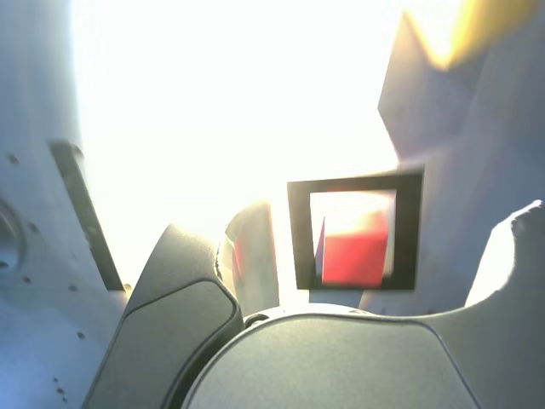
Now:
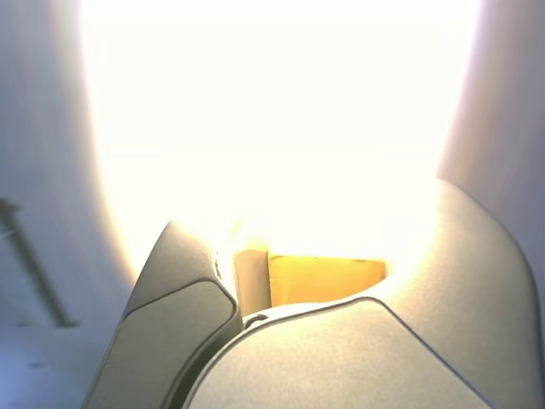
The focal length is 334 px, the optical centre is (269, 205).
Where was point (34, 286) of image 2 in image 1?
[89, 243]
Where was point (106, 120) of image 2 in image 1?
[187, 45]
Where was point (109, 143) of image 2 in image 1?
[187, 72]
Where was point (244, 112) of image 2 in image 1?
[342, 30]
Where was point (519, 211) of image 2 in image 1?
out of view
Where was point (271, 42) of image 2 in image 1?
out of view
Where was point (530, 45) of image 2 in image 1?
out of view
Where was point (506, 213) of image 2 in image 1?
out of view
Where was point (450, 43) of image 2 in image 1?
out of view
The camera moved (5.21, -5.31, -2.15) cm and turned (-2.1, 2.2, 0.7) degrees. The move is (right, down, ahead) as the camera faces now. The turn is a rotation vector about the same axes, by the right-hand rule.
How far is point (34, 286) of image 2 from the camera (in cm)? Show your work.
Same point in image 1: (89, 243)
Lens distortion: small
Without the rotation = (89, 243) rotated by (2.1, -2.2, -0.7) degrees = (73, 234)
Shift in y = 234 - 286 = -52 px
Pixels from centre = 234 - 205 = 29 px
Depth = (focal length * move down - pixels from centre * move ahead) / shift = (334 * (-5.31) - 29 * (-2.15)) / (-52) = (-1773.54 - (-62.35)) / (-52) = -1711.19 / (-52) = 32.9 cm
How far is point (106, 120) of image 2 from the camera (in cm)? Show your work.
Same point in image 1: (187, 45)
Lens distortion: small
Without the rotation = (187, 45) rotated by (2.1, -2.2, -0.7) degrees = (170, 29)
Shift in y = 29 - 120 = -91 px
Pixels from centre = 29 - 205 = -176 px
Depth = (focal length * move down - pixels from centre * move ahead) / shift = (334 * (-5.31) - (-176) * (-2.15)) / (-91) = (-1773.54 - 378.4) / (-91) = -2151.94 / (-91) = 23.6 cm
